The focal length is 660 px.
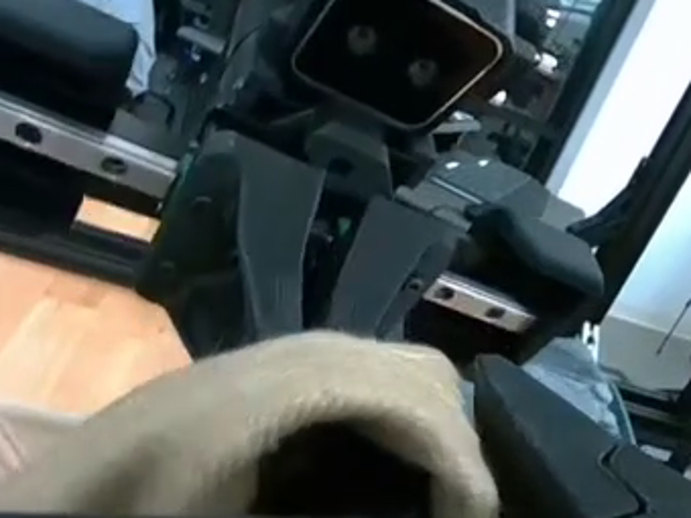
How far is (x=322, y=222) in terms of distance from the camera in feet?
0.620

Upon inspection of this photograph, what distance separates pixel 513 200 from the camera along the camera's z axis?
1215mm

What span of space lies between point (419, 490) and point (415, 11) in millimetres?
136

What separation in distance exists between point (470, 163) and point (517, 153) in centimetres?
218.0

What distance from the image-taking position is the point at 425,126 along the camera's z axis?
19.7cm

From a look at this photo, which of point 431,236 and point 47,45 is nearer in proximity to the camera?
point 47,45

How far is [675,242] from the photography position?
10.789 feet

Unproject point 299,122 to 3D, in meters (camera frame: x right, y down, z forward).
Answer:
(-0.013, -0.039, 0.192)

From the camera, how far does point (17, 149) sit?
17.3 cm

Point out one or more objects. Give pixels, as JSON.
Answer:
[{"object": "cloth", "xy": [305, 409]}]

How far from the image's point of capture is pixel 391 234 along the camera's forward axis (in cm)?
18.1

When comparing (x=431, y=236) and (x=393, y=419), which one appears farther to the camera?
(x=431, y=236)

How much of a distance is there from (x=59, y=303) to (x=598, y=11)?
10.125ft

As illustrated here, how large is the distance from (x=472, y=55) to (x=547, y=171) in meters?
3.282

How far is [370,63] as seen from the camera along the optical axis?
0.182 metres

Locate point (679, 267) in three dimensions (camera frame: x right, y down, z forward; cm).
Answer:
(175.0, 4.2, 333.8)

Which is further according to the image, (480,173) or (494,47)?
(480,173)

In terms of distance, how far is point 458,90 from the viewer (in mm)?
185
